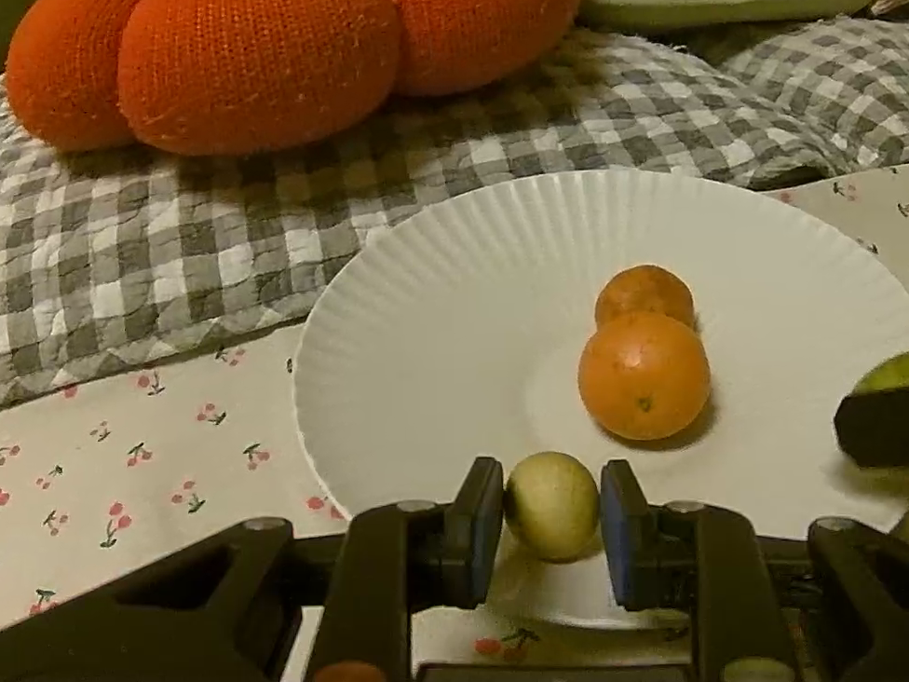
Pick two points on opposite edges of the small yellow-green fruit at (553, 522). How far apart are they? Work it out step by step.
Physical span ≈ 2.6 cm
Edges: (551, 451), (555, 562)
Apparent span = √((555 - 551)² + (562 - 451)²) = 111 px
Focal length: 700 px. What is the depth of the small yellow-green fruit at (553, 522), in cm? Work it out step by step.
Depth = focal length · physical span / apparent span = 700 · 2.6 / 111 = 16.4 cm
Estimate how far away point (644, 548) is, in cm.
10.5
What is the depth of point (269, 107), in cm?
25.8
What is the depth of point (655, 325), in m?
0.217
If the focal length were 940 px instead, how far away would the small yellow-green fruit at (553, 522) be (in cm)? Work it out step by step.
Depth = focal length · physical span / apparent span = 940 · 2.6 / 111 = 22.0 cm
